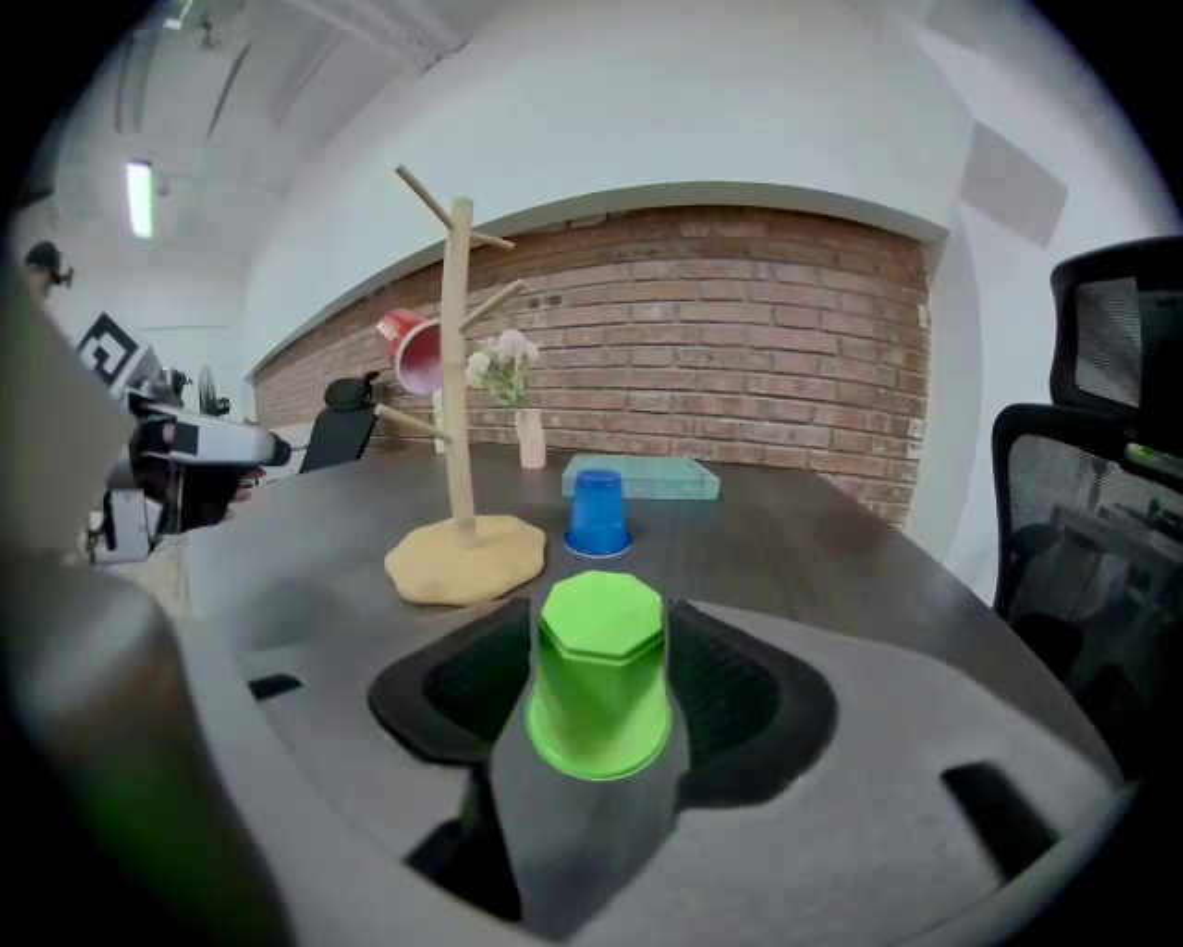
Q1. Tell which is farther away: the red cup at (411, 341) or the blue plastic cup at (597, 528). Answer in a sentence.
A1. That would be the blue plastic cup.

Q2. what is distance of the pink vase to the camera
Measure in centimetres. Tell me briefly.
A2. About 59 cm.

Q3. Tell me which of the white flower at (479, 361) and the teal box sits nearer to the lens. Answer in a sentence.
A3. The nearer one is the teal box.

